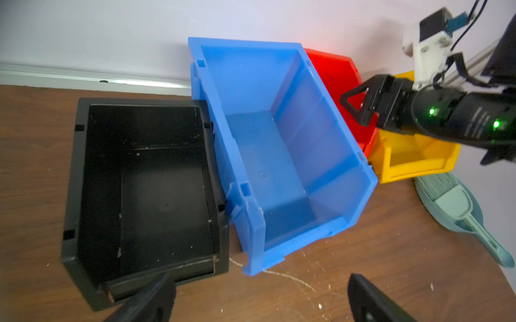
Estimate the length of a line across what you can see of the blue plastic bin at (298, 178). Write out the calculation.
Real size ≈ 25.5 cm
Opposite edges: (255, 41), (315, 240)
Size in the image = sqrt((315 - 255)^2 + (240 - 41)^2) = 208 px
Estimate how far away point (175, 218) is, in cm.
22.7
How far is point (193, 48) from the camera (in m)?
0.207
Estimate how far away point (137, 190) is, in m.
0.227
